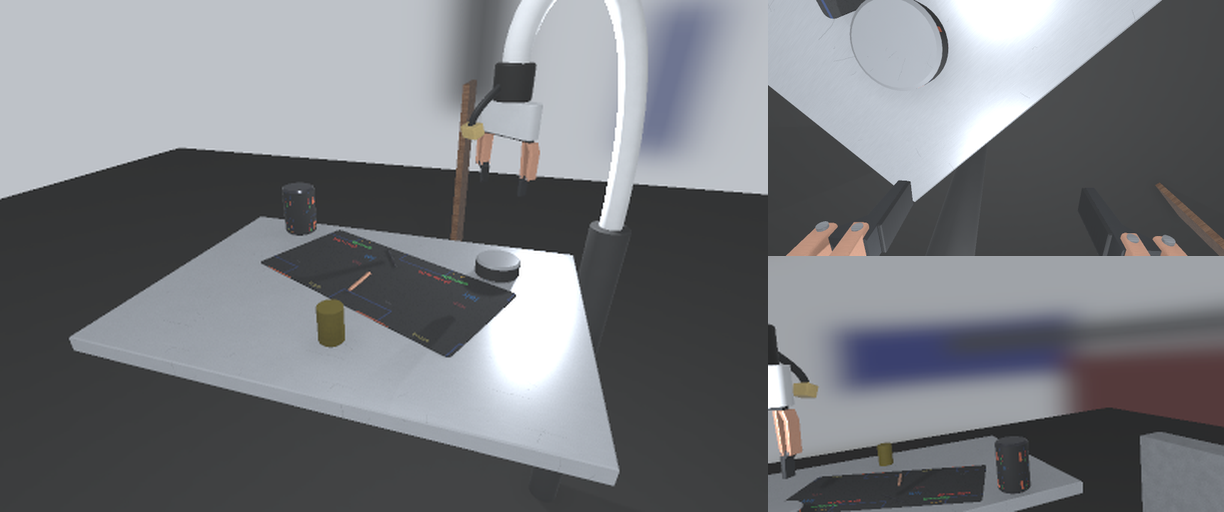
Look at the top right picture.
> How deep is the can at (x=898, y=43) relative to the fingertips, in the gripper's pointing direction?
~10.0 centimeters
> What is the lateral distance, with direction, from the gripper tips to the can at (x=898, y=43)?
9.0 centimeters to the left
